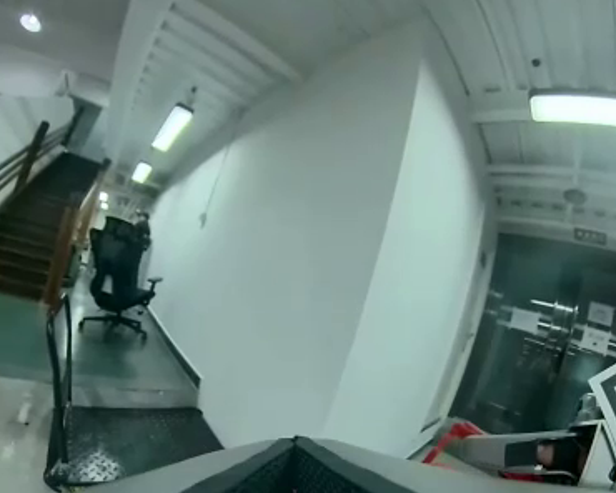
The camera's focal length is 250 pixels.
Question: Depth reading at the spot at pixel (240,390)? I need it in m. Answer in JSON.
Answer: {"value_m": 1.20}

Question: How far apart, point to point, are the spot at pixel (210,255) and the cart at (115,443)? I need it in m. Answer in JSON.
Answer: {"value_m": 1.55}

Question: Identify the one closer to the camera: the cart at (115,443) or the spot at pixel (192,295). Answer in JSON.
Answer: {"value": "cart at (115,443)"}

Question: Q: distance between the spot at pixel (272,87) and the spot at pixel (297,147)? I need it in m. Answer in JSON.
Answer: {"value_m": 1.15}

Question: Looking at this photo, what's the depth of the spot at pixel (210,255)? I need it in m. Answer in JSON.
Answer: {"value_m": 2.05}

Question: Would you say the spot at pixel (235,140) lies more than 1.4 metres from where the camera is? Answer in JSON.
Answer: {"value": true}

